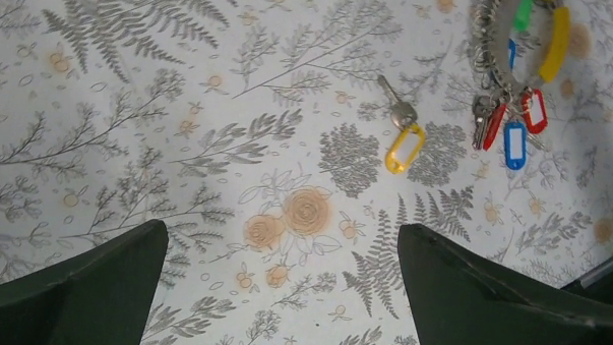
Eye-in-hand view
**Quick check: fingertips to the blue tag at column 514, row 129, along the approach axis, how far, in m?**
0.209

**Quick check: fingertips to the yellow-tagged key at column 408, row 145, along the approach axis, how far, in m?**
0.171

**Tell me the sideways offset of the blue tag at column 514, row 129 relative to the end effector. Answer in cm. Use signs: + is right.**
+22.9

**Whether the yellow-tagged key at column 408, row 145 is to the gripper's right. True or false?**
true

